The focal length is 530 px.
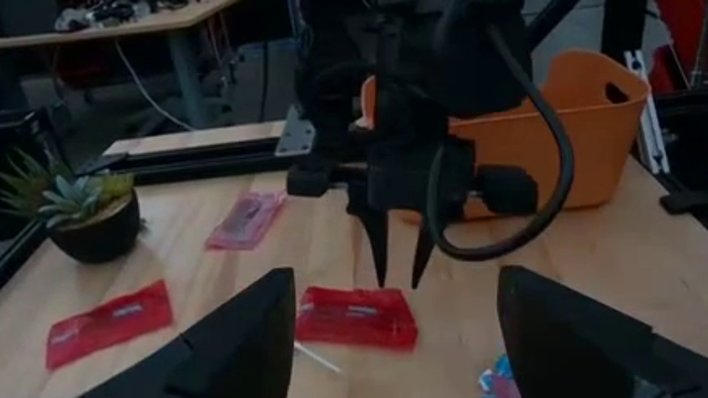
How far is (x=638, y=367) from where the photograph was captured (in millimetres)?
64

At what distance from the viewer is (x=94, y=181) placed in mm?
551

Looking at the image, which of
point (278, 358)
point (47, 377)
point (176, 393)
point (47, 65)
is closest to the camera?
point (176, 393)

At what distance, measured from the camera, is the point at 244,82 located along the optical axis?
3681mm

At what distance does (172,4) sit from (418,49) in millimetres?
2748

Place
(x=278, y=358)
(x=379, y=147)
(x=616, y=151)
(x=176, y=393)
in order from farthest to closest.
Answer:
1. (x=616, y=151)
2. (x=379, y=147)
3. (x=278, y=358)
4. (x=176, y=393)

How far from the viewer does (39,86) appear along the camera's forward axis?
3.644m

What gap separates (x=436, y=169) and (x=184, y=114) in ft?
9.966

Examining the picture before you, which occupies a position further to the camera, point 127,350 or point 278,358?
point 127,350

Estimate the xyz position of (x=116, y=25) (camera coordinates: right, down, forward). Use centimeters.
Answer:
(-109.5, -79.9, 238.5)

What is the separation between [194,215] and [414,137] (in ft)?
1.227

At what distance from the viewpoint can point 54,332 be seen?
1.587ft

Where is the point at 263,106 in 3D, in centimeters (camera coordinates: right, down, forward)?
(-55.8, -57.1, 324.1)

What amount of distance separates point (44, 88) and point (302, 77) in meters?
3.728

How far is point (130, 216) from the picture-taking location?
1.881ft

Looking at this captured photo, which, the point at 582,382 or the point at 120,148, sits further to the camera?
the point at 120,148

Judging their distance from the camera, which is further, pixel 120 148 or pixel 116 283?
pixel 120 148

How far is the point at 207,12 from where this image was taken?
245.3cm

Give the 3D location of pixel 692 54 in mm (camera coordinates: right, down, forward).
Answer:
(910, -389, 1423)

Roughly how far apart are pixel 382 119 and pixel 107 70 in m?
3.384

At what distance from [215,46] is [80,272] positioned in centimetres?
298.2

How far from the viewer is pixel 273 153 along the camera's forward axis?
2.401 feet

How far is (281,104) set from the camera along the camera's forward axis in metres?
3.201
